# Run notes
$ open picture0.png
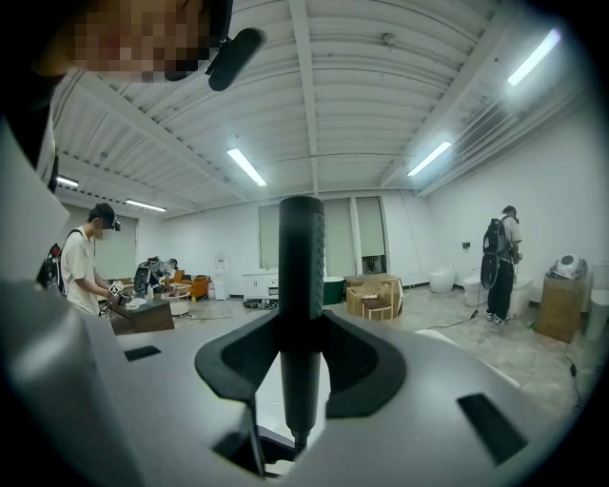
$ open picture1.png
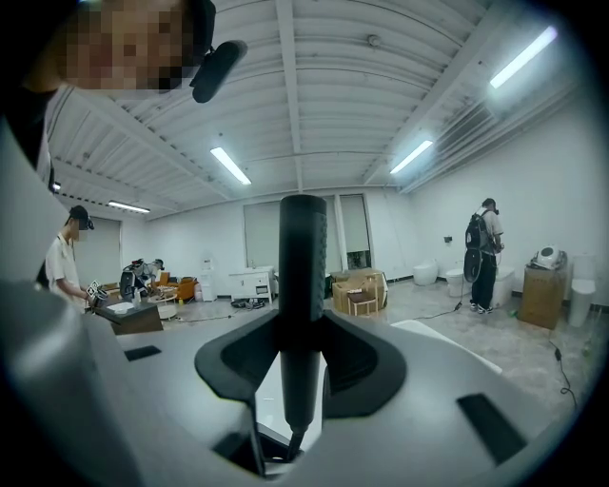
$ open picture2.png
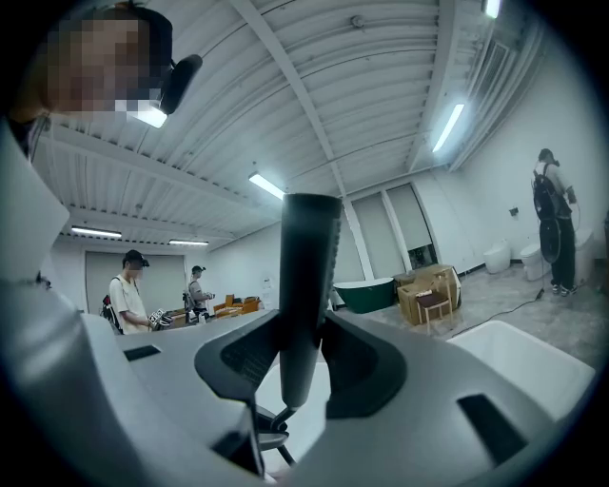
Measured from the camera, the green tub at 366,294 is 2.71 m away.
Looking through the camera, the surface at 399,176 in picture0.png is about 3.17 m away.
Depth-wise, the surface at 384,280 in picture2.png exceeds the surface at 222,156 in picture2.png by 1.04 m.
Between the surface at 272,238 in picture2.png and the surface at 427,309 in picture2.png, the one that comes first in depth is the surface at 427,309 in picture2.png.
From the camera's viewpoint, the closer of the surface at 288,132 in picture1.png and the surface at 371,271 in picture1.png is the surface at 288,132 in picture1.png.
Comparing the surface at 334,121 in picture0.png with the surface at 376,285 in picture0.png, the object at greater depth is the surface at 376,285 in picture0.png.
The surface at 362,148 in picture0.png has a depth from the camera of 2.28 m.
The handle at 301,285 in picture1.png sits 0.10 m from the camera.
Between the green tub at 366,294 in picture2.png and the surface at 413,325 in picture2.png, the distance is 1.12 m.
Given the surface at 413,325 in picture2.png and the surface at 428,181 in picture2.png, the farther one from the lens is the surface at 428,181 in picture2.png.
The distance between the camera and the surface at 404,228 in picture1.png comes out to 3.80 m.
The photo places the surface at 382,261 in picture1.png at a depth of 3.80 m.
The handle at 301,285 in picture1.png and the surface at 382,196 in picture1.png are 4.68 m apart.
